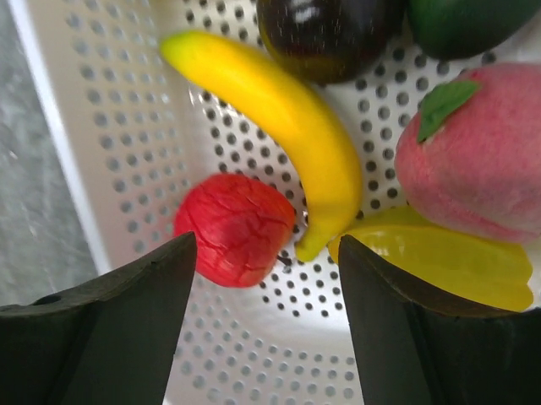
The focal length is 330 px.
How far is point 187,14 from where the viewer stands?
203 millimetres

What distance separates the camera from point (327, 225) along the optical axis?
18.8cm

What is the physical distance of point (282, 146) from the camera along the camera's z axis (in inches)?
7.08

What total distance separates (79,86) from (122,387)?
137 mm

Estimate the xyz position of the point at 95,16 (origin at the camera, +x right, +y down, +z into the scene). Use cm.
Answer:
(-9.1, -9.3, 16.5)

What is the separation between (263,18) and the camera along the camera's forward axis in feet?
0.476

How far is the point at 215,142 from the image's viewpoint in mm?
221

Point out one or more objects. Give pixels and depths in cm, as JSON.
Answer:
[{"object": "white basket", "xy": [52, 109], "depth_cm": 14.9}]

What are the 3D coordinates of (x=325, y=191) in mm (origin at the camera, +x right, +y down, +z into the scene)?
(26, -5, 178)

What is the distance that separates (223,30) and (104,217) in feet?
0.426

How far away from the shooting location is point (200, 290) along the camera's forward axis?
22.4cm

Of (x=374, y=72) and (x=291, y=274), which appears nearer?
(x=374, y=72)

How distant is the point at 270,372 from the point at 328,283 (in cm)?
7.1

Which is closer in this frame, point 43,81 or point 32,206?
point 43,81

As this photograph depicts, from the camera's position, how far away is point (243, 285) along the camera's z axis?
179mm

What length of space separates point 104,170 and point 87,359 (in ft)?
0.394

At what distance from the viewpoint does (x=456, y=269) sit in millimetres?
153

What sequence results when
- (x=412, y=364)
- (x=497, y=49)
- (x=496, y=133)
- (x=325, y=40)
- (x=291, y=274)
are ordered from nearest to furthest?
(x=412, y=364) → (x=496, y=133) → (x=325, y=40) → (x=497, y=49) → (x=291, y=274)
